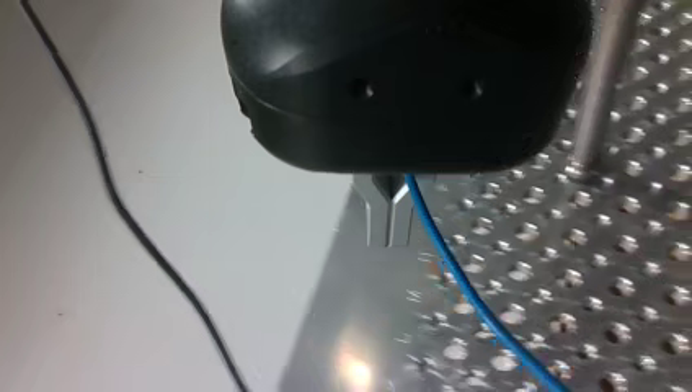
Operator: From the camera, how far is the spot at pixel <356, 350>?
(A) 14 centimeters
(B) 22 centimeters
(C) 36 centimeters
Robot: B
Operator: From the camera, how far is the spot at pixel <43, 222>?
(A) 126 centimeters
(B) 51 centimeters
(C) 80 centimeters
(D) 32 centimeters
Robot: D
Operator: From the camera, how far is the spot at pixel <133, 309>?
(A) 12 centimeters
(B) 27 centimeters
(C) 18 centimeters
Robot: B
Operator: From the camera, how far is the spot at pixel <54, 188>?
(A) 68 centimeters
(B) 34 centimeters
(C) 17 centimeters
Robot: B
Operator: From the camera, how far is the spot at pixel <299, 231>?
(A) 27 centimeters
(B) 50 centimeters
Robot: A
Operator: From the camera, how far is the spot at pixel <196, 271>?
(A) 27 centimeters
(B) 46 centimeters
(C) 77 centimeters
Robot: A
